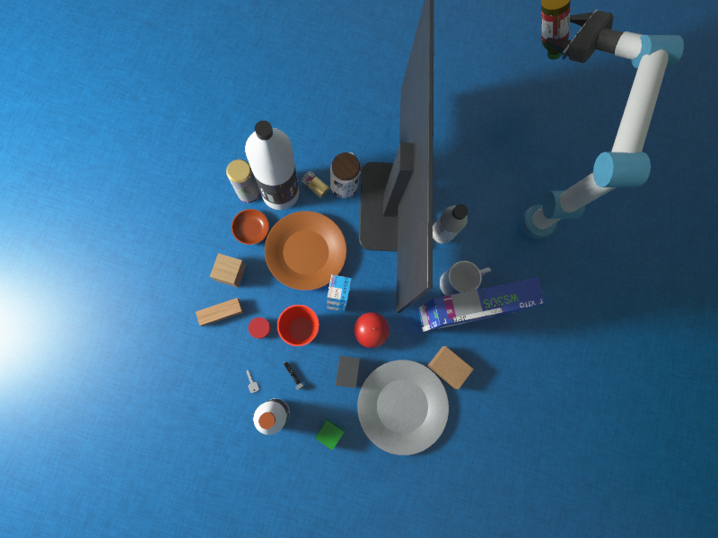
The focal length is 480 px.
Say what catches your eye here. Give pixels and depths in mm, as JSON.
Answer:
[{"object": "plate", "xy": [403, 407], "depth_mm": 1048}, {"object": "can", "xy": [243, 180], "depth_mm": 996}, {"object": "mug", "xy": [461, 278], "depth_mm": 1116}, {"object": "battery", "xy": [315, 185], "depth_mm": 1109}]

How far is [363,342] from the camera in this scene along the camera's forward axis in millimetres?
1022

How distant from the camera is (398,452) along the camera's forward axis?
40.04 inches

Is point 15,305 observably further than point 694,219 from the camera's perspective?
No

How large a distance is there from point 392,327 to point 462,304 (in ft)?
0.675

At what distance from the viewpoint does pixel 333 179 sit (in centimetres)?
105.8

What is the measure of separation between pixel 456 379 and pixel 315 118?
2.313ft

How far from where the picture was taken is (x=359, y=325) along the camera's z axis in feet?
3.355

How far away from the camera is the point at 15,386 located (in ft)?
3.313

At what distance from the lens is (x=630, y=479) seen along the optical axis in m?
1.052

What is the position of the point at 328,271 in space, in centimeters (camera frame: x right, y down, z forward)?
(-7.1, 0.5, 109.1)

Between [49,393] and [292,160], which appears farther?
[49,393]

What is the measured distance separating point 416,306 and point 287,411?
1.207 feet

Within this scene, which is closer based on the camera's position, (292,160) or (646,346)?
(292,160)

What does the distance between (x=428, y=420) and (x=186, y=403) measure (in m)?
0.526

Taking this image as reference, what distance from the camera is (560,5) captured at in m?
0.968

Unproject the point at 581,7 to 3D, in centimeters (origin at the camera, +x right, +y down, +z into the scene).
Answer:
(60.3, -71.0, 129.5)

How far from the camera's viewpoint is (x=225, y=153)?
3.756 feet
